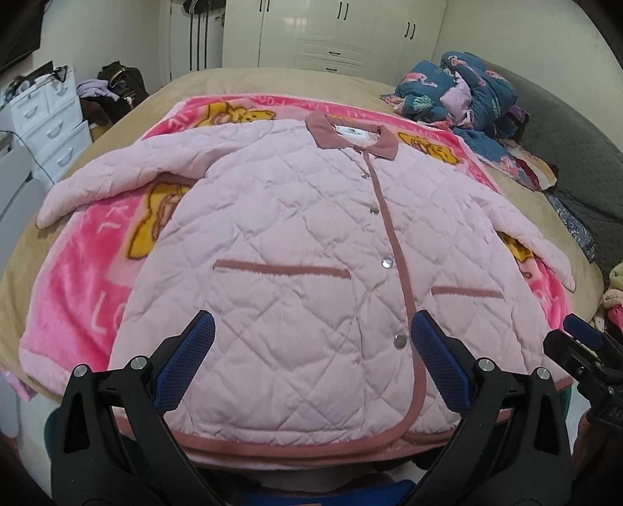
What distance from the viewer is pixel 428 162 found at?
19.74 inches

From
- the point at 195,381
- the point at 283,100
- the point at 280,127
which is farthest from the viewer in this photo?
the point at 283,100

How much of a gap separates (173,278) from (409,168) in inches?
18.86

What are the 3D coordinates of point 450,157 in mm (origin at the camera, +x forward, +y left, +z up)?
(638, -446, 291)

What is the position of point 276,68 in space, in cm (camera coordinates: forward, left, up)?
(132.7, 24.4, 126.2)

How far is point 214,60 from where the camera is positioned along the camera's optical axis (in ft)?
7.235

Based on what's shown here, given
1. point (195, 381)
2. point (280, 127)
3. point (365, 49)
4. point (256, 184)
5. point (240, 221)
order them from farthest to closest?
point (365, 49)
point (280, 127)
point (256, 184)
point (240, 221)
point (195, 381)

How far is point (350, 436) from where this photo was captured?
163 mm

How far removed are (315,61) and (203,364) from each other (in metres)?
2.814

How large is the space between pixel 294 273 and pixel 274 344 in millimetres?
78

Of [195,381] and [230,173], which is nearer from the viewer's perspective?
[195,381]

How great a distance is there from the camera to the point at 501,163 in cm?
75.5

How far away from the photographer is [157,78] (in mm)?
2071

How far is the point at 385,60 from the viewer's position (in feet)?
6.666

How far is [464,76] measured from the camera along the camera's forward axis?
827 millimetres

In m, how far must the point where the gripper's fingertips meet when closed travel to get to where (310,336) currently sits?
0.082

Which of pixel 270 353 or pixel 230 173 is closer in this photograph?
pixel 270 353

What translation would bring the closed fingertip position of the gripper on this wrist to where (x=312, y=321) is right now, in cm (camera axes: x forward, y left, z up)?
(7.8, -0.1, -3.1)

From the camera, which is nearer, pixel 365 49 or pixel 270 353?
pixel 270 353

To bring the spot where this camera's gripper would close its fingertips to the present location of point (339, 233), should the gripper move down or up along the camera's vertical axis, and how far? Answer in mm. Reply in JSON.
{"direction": "up", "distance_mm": 53}

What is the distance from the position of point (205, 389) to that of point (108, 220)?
31.0cm

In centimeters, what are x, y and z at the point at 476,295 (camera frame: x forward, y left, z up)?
(25.9, -21.9, -6.3)

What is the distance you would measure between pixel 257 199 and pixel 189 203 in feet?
0.312

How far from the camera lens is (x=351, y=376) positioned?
0.187 m

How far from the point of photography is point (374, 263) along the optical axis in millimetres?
275

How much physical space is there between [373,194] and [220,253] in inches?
10.28

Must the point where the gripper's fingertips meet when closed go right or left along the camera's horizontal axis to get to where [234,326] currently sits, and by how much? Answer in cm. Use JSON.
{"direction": "left", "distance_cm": 6.8}
